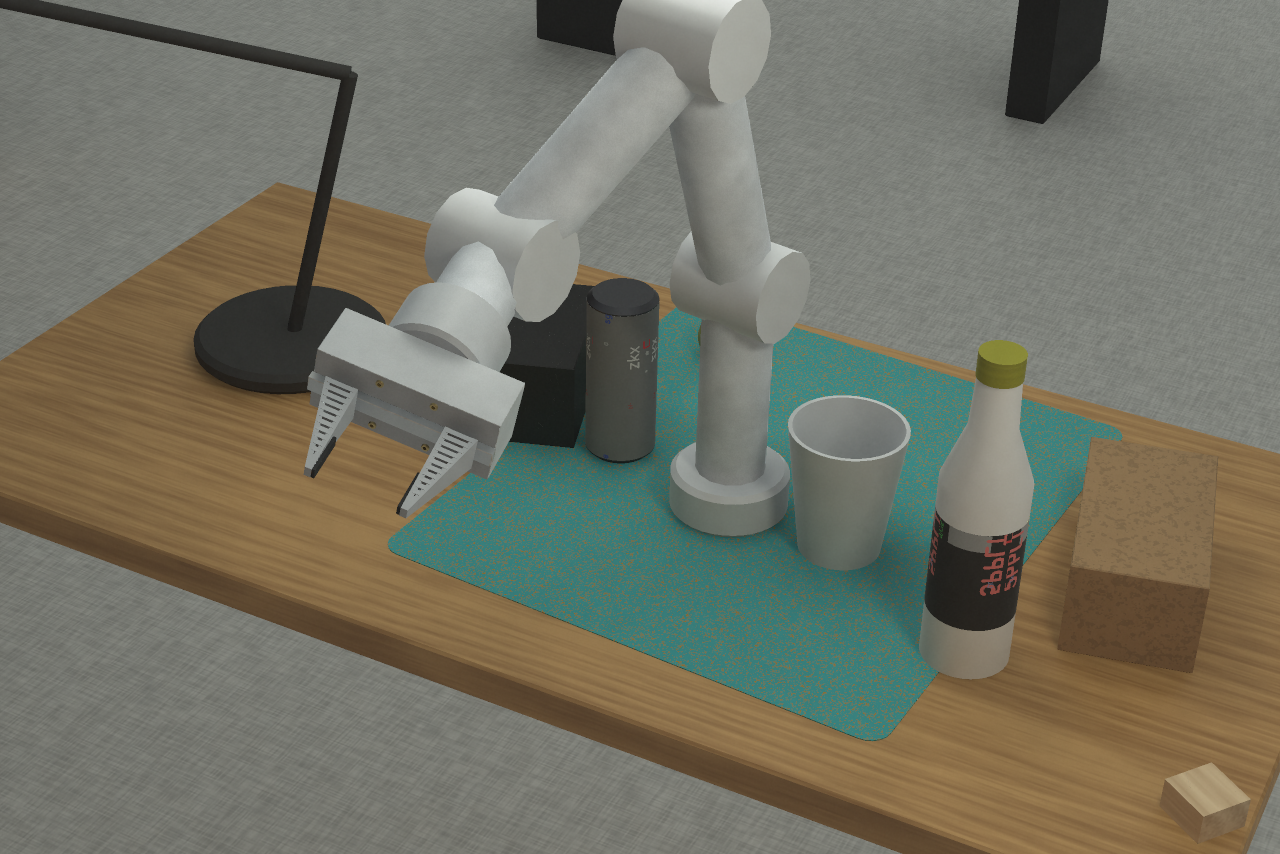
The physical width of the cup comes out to 7 cm.
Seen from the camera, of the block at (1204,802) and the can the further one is the can.
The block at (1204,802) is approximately 4 cm in width.
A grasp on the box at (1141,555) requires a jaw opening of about 9 cm.
